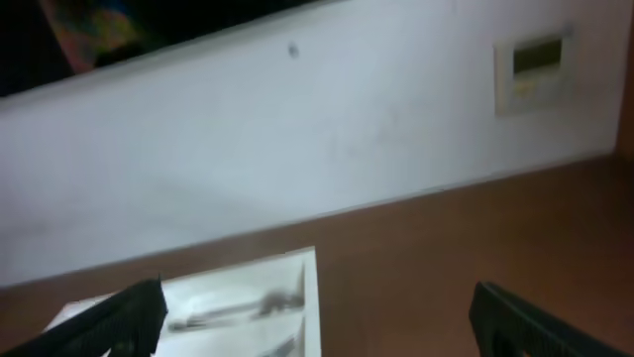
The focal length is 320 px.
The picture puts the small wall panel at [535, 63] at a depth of 572 mm.
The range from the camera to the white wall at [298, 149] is 641 mm.
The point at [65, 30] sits 555 mm from the camera.
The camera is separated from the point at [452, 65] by 576 mm.
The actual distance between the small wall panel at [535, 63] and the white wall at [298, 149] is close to 458 mm.
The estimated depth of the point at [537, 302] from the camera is 386 mm.
